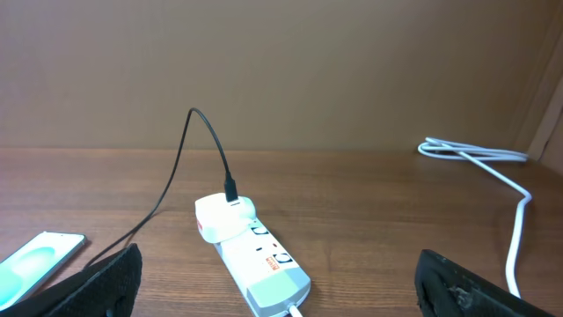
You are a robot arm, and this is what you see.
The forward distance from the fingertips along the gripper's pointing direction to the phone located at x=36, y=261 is 0.176m.
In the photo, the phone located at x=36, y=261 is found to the left of the gripper.
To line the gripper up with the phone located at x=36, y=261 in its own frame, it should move 0.284m to the left and 0.175m down.
